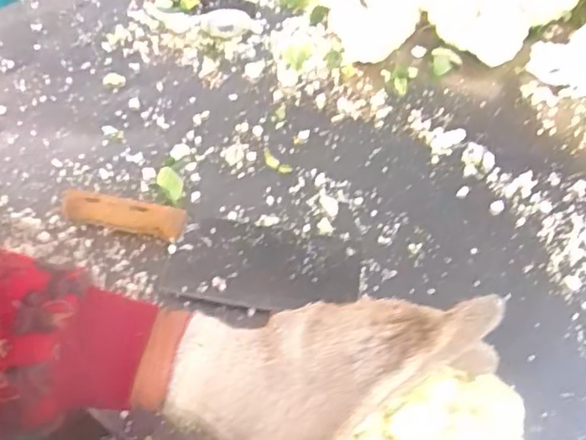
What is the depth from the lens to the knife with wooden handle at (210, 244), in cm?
55.6
